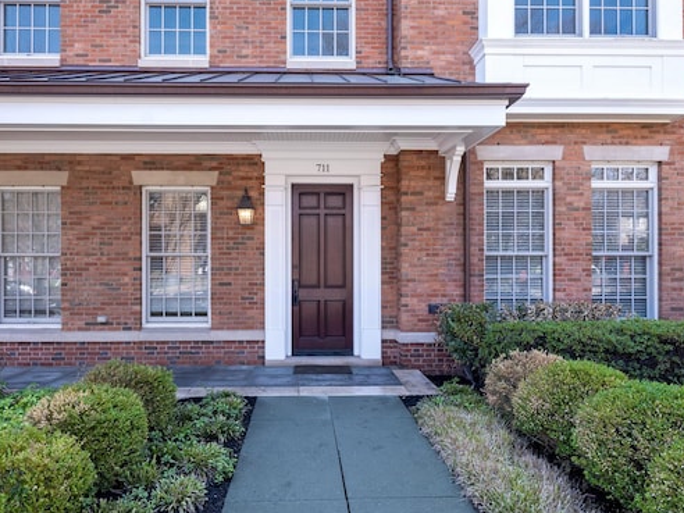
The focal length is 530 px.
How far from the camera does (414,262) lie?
8103 millimetres

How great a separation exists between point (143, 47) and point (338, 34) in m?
3.20

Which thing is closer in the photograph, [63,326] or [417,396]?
[417,396]

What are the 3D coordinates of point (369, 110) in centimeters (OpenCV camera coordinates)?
(34, -181, 659)

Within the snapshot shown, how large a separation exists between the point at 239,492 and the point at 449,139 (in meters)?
5.36

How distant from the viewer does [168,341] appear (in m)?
8.38

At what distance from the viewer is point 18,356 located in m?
8.35

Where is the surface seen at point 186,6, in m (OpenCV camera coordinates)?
(-2.55, -4.12, 8.76)

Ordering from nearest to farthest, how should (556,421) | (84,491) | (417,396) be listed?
(84,491) < (556,421) < (417,396)

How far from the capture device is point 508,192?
8.36 metres

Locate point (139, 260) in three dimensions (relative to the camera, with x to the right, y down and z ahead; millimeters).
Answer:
(-3199, 65, 8424)

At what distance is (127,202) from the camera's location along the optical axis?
8401 millimetres

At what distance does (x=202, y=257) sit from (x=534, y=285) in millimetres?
5334

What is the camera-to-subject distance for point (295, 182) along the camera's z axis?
28.1 feet

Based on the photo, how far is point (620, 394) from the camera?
3850mm

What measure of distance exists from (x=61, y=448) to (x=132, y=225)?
17.8 ft

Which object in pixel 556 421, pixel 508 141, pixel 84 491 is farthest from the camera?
pixel 508 141

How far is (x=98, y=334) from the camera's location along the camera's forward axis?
27.4 feet

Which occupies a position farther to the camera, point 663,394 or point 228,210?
point 228,210

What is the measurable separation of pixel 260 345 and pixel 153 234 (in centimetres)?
250

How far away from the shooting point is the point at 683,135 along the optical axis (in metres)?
8.25

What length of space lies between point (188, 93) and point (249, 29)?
2830 mm

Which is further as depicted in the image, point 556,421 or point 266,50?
point 266,50
